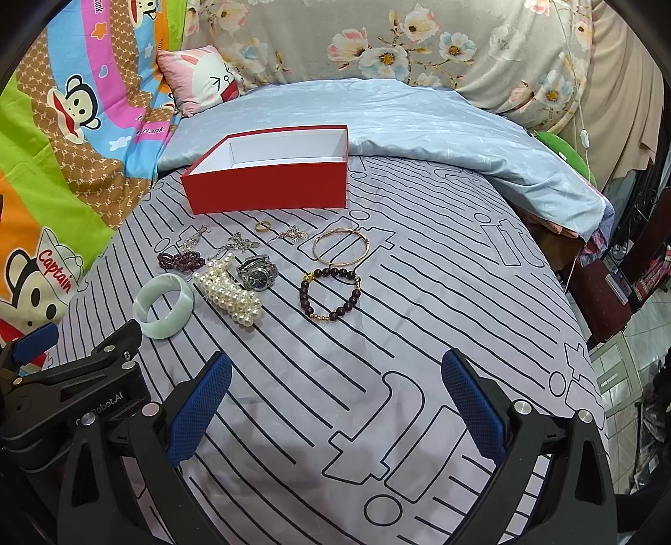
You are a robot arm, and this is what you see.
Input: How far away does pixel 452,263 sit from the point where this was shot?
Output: 0.264 m
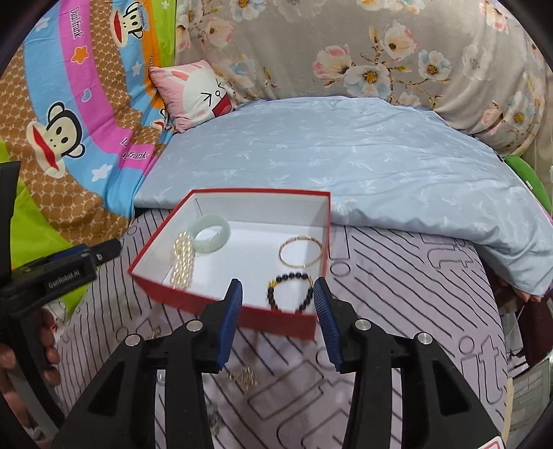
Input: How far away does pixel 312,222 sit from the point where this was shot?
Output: 0.328 m
